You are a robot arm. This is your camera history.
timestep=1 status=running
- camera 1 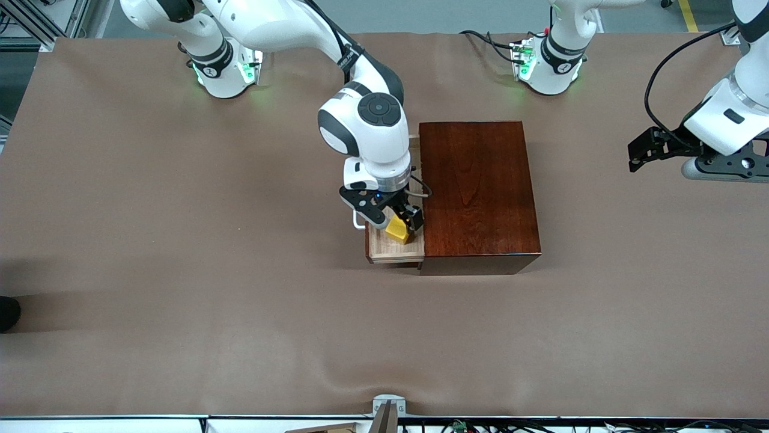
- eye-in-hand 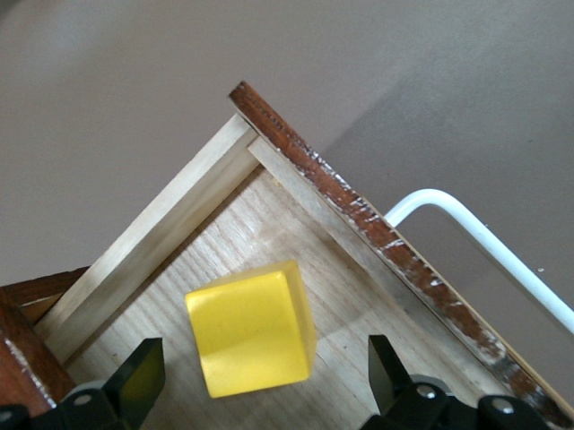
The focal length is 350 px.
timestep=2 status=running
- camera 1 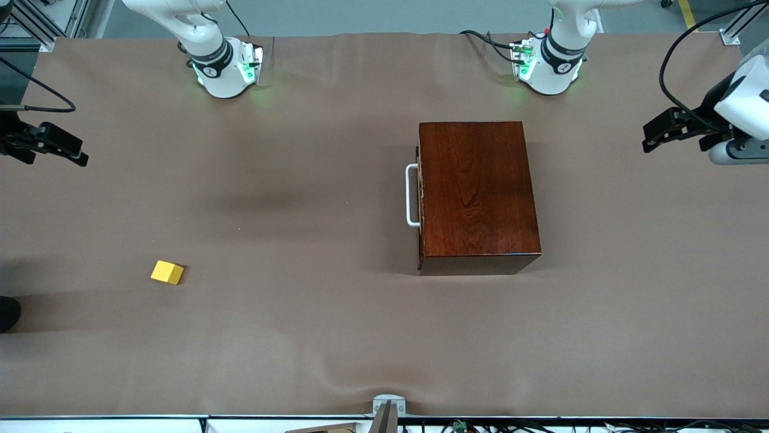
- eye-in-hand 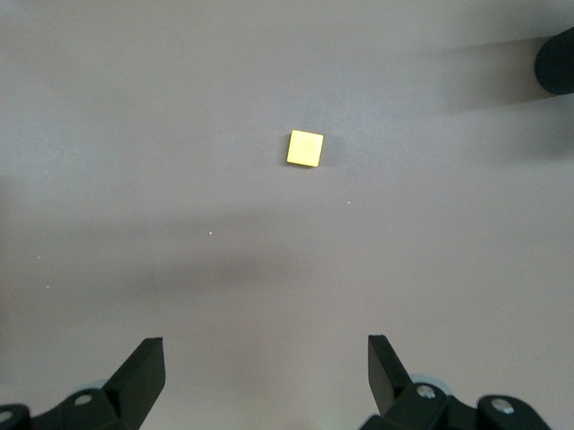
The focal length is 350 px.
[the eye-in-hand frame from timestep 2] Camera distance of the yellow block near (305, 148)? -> 0.543 m.
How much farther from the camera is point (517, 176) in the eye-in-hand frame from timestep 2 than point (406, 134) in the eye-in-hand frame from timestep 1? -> 0.295 m.
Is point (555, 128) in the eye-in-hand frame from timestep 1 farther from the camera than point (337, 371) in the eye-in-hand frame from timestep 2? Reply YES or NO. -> NO.
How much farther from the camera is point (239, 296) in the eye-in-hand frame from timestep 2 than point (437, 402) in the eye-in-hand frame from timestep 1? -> 0.526 m.
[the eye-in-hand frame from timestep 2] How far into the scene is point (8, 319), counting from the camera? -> 0.631 m.
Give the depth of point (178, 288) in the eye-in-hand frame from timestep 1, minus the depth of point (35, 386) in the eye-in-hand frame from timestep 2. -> -0.445 m.
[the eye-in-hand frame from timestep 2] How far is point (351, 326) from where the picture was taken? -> 0.634 m.
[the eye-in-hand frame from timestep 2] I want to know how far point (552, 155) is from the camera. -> 0.586 m.
